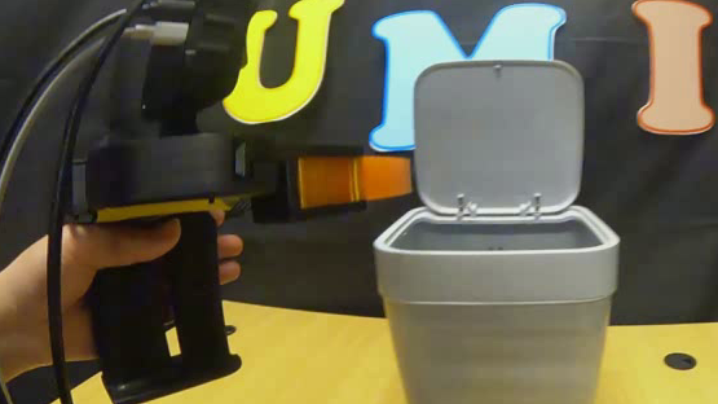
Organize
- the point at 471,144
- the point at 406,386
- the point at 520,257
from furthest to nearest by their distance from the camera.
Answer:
the point at 471,144 > the point at 406,386 > the point at 520,257

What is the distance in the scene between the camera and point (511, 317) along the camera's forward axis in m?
0.284

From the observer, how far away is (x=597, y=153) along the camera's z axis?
0.597 m

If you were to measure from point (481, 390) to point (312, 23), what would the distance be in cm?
79.8

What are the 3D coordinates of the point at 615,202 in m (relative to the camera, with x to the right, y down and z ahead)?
(0.426, -0.006, 0.596)

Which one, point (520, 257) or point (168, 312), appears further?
point (520, 257)

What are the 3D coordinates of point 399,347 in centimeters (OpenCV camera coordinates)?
(2.8, 14.0, 33.3)

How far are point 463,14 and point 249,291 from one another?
0.799 m

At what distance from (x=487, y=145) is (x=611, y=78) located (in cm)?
33.9

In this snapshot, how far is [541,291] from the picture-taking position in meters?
0.272

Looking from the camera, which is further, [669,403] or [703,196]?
[703,196]

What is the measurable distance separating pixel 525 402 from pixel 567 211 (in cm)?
24.5

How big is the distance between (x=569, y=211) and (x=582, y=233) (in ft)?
0.171

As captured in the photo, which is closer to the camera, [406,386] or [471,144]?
[406,386]

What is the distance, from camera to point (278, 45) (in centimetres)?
82.7

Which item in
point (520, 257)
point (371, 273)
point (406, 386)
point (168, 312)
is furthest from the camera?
point (371, 273)

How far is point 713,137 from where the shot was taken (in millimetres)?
506

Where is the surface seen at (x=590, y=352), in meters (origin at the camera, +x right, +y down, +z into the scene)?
(0.183, 0.142, 0.276)

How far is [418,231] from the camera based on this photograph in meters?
0.451

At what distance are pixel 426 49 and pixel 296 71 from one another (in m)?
0.272

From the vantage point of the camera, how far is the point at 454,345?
0.306 m

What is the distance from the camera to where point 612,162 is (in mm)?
589

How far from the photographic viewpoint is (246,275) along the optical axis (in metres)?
0.935
